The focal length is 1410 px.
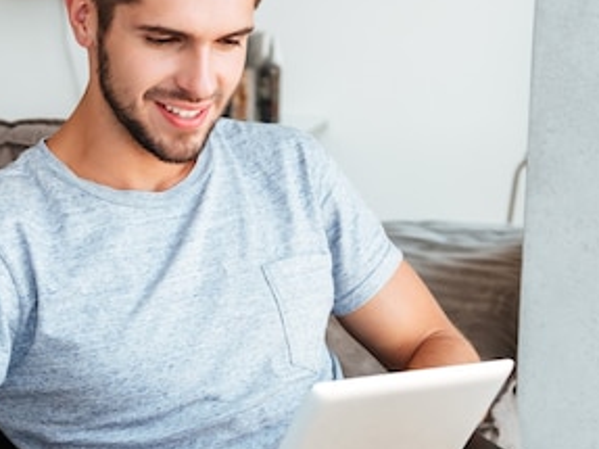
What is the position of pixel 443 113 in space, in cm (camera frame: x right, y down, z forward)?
(50, -39, 504)

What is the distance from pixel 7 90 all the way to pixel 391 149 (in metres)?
1.59

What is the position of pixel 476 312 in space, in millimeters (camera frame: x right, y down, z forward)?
(241, 120, 1949)

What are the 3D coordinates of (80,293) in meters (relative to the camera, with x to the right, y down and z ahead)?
(-0.21, 0.07, 1.32)

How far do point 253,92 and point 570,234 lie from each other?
9.83ft

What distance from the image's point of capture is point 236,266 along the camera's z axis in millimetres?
1406

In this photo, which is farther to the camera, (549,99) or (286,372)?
(549,99)

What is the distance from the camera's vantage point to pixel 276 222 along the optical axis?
4.81 ft

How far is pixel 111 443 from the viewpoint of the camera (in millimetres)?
1345

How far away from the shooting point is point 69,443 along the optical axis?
1.36 metres

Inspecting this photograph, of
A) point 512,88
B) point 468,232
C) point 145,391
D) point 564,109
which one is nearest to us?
point 145,391

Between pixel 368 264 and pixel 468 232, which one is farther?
pixel 468 232

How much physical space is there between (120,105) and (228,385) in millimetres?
292

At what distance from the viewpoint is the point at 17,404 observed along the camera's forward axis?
1.36 meters

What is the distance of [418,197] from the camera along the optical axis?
509cm

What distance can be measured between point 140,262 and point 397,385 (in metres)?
0.39

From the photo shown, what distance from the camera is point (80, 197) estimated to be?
4.48ft

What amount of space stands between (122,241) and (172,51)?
189 mm

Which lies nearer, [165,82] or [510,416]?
[165,82]

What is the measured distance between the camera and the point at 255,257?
1.42 metres

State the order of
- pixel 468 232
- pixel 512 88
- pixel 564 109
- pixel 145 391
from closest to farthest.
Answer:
1. pixel 145 391
2. pixel 564 109
3. pixel 468 232
4. pixel 512 88

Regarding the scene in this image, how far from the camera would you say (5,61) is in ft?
18.2

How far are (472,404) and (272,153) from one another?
45 centimetres
